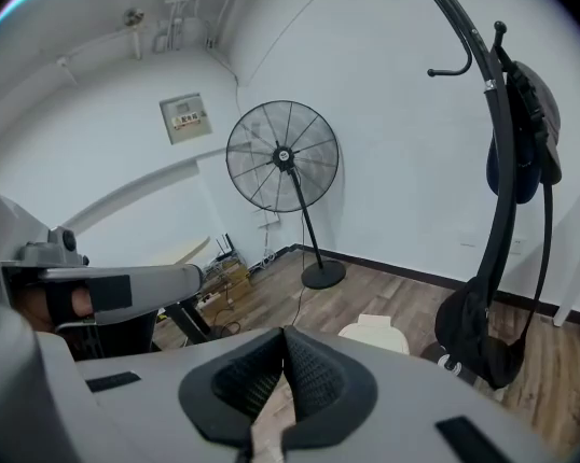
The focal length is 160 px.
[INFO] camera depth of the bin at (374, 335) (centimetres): 41.9
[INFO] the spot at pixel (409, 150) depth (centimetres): 81.1
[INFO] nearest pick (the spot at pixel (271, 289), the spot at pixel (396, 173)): spot at pixel (396, 173)
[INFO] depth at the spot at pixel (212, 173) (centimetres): 178.3
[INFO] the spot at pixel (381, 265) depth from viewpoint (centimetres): 127.4
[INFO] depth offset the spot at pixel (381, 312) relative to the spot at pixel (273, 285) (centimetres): -73.7
